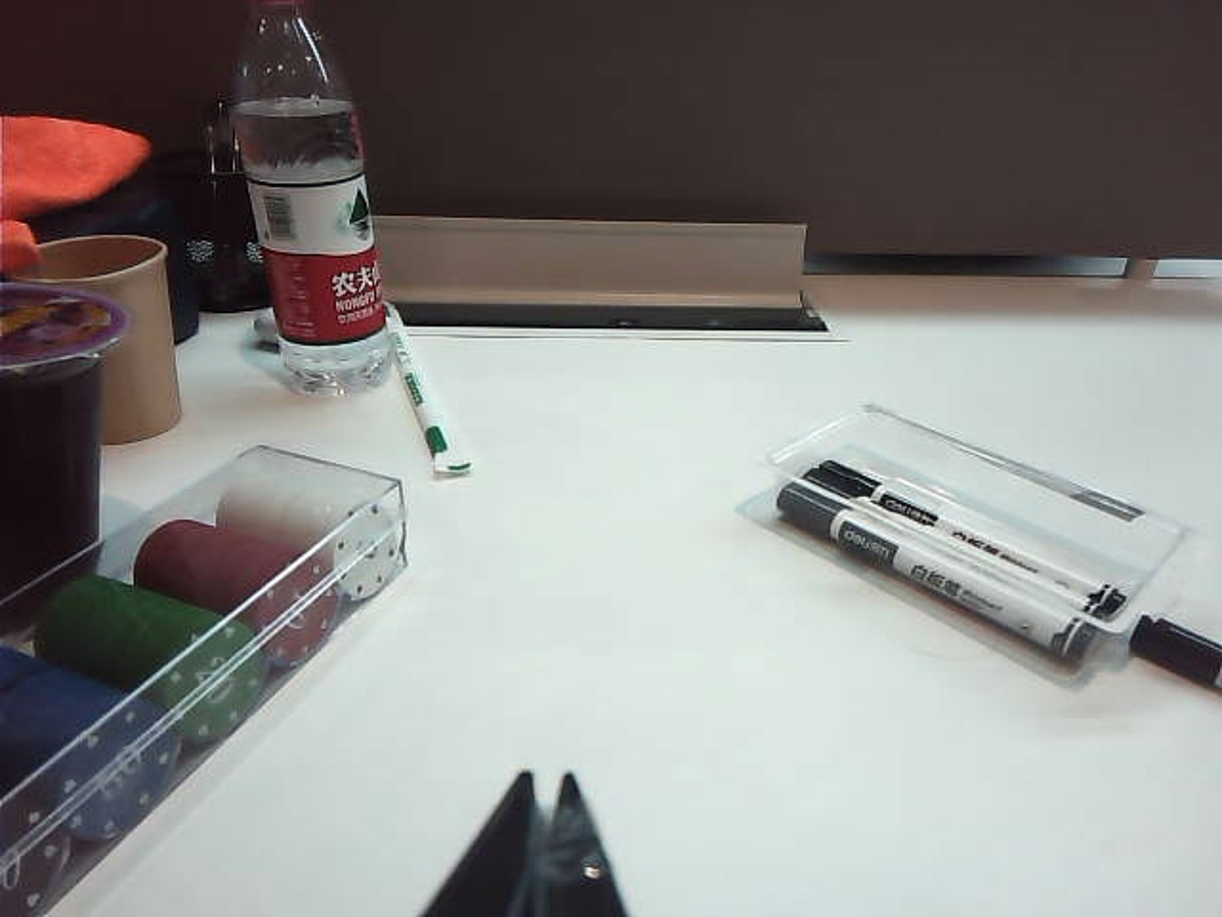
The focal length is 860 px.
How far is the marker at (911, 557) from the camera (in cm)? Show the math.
True size ≈ 14.2 cm
Opposite edges: (779, 492), (1088, 644)
Size in the image = √((1088 - 779)² + (644 - 492)²) = 344 px
Distance = focal length · true size / size in the image = 860 · 14.2 / 344 = 35.5 cm
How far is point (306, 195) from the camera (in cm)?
45.4
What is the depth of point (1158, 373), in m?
0.58
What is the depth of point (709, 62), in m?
0.65
